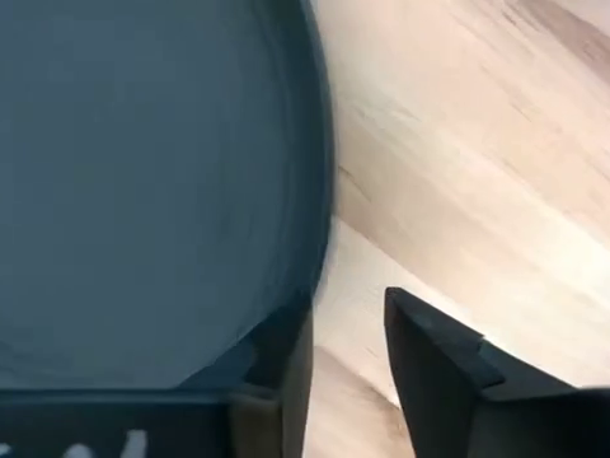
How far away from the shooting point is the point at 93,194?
6.29 inches

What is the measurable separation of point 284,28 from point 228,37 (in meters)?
0.02

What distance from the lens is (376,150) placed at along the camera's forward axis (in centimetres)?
14.2

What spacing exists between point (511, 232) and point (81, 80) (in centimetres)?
16.2

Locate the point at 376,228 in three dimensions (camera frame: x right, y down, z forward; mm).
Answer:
(26, 0, 147)

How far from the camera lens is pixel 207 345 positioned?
16.3cm

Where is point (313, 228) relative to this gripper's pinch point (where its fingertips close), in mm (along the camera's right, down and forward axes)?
(-10, -19, 39)

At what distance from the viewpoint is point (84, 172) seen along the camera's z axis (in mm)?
159

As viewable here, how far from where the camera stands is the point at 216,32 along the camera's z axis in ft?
0.46

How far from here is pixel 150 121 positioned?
0.15m

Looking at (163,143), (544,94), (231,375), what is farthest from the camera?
(163,143)

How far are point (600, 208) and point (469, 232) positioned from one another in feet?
0.14

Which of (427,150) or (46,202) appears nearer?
(427,150)

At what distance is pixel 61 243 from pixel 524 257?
0.575 ft

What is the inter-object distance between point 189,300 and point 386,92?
0.10 metres

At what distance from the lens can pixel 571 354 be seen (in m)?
0.14

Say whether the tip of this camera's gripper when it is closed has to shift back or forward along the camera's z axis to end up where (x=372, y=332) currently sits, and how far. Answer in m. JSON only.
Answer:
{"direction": "forward", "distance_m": 0.047}

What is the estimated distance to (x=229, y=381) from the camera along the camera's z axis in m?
0.06

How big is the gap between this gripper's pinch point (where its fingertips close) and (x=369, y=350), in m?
0.06

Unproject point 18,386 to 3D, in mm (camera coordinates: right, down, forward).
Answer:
(-127, 70, 184)

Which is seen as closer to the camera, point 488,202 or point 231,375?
point 231,375

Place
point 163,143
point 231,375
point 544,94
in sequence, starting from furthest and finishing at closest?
point 163,143
point 544,94
point 231,375

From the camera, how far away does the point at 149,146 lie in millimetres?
152

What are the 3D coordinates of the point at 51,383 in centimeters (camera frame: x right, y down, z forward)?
(-11.0, 6.7, 18.0)

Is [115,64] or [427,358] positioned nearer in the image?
[427,358]

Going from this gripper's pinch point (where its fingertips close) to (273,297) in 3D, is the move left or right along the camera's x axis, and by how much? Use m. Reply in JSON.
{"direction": "left", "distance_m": 0.025}
